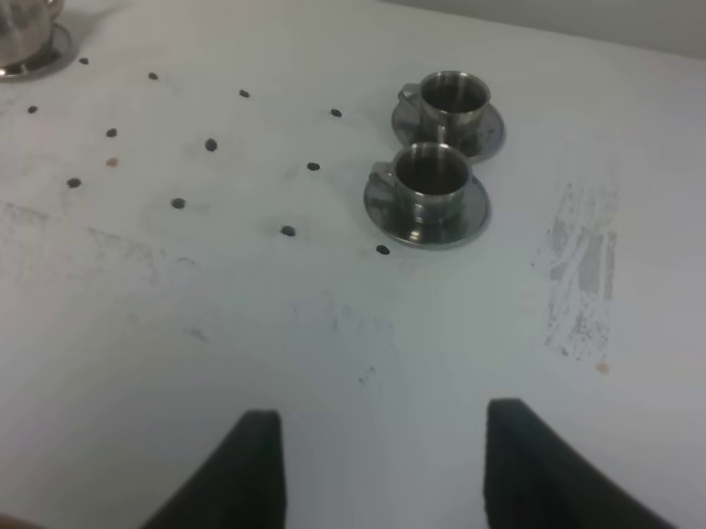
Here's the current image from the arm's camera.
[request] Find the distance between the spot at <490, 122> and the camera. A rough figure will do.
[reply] Looks like 0.59 metres.
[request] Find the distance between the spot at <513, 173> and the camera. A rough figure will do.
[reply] Looks like 0.55 metres.
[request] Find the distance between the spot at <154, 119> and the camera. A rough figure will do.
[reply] Looks like 0.58 metres.
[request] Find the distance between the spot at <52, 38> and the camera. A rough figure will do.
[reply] Looks like 0.65 metres.
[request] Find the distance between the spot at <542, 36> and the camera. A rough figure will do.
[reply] Looks like 0.69 metres.
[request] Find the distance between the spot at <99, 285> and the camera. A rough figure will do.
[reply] Looks like 0.46 metres.
